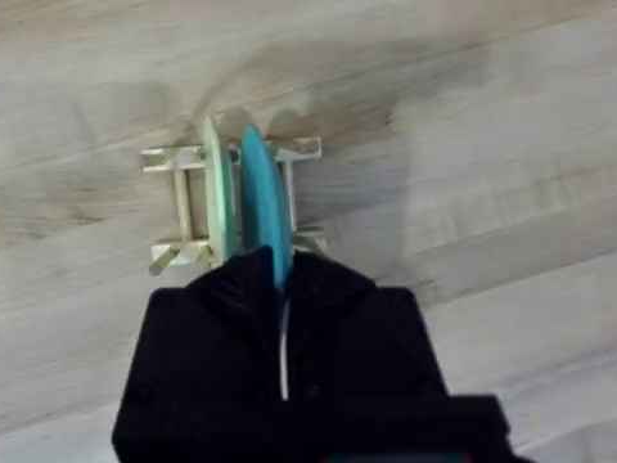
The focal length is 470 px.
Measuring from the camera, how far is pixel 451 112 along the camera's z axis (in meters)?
0.359

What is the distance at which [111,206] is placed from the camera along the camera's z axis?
1.101 feet

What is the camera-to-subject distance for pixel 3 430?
350 millimetres

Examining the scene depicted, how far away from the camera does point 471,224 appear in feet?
1.226

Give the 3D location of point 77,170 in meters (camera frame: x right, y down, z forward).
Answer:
(-0.167, -0.044, 0.329)

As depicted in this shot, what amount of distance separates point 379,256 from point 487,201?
0.307 feet

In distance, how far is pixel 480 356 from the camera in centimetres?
39.1

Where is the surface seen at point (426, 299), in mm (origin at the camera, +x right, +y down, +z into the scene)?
(92, 53, 378)

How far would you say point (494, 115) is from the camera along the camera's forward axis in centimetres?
36.3

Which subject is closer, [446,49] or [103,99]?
[103,99]

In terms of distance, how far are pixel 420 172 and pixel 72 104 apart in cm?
25.9

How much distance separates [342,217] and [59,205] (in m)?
0.208

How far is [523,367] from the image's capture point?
397 millimetres

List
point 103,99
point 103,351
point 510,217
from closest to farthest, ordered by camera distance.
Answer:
point 103,99
point 103,351
point 510,217

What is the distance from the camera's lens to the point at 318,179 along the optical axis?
353 mm

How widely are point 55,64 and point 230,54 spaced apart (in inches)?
4.81

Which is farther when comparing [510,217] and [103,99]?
[510,217]
